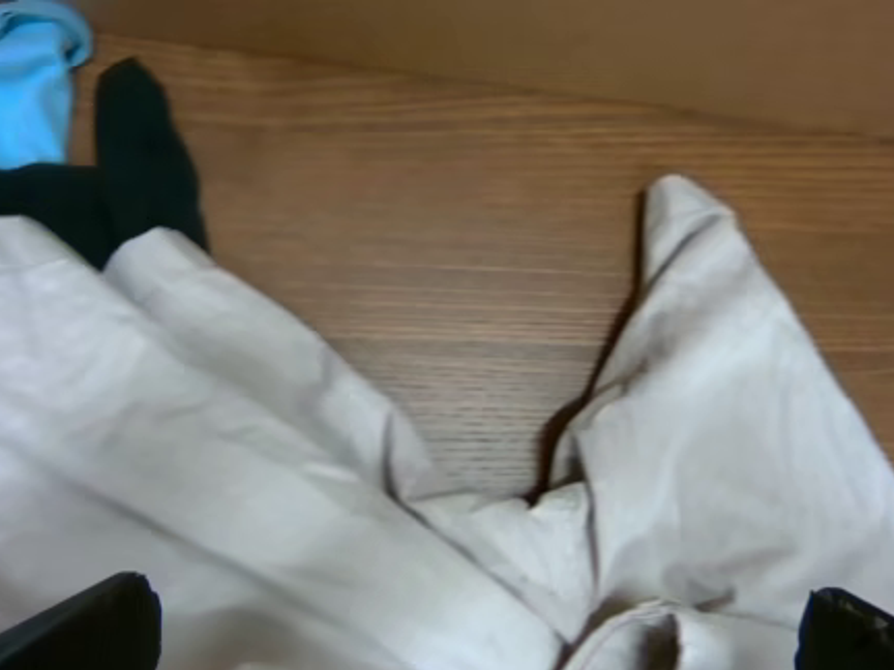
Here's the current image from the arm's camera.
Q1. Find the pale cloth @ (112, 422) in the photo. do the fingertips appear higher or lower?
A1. Lower.

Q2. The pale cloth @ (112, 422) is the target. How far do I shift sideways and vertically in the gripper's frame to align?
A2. Left by 0.161 metres and down by 0.074 metres.

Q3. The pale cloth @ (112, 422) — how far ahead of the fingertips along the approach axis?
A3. 0.180 metres.

